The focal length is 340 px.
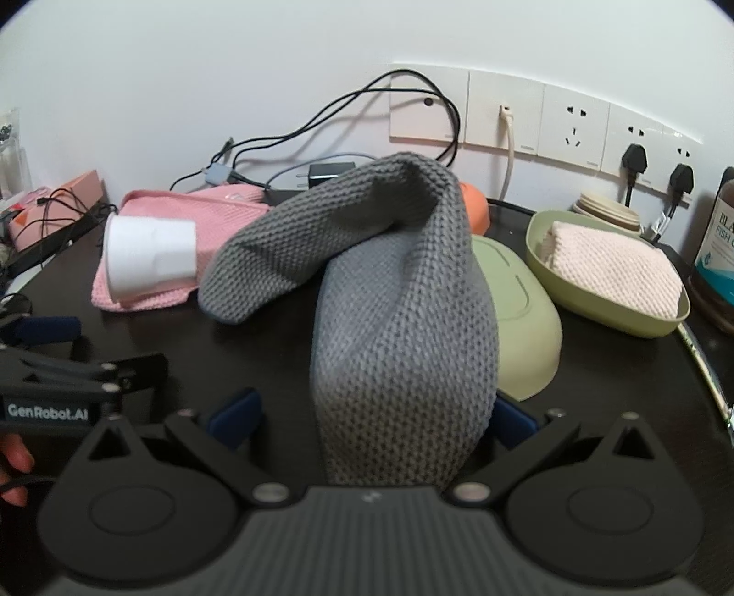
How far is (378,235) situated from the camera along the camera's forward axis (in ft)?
0.617

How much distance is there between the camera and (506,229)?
30.7 cm

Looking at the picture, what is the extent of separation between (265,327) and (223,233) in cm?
13.3

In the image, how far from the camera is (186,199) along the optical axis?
0.978 feet

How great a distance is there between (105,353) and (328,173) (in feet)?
0.895

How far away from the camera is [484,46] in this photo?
0.864 feet

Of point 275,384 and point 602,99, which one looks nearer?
point 275,384

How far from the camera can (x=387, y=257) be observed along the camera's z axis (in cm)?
17.1

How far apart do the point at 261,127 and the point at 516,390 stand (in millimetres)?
408

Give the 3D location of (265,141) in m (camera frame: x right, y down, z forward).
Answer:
(-0.136, -0.220, 0.378)

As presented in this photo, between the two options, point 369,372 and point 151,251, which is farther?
point 151,251

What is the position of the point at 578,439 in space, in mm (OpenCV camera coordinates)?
(55, 34, 75)

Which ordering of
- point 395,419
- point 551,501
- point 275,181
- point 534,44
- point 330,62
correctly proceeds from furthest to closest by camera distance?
1. point 275,181
2. point 330,62
3. point 534,44
4. point 395,419
5. point 551,501

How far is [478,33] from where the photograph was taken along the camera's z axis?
0.836 ft

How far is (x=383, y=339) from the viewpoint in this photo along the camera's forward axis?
12.4cm

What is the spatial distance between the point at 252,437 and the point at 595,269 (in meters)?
0.218

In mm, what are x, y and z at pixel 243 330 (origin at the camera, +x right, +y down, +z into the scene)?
(-78, 10, 195)

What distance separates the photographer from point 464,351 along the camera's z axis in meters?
0.122

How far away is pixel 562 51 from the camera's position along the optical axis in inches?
9.47

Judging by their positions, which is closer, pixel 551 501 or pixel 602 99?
pixel 551 501

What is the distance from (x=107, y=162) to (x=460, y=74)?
587 mm

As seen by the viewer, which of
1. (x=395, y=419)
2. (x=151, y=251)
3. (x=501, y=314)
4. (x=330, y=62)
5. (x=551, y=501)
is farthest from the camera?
(x=330, y=62)

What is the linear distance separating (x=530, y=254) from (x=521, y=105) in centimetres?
21.5
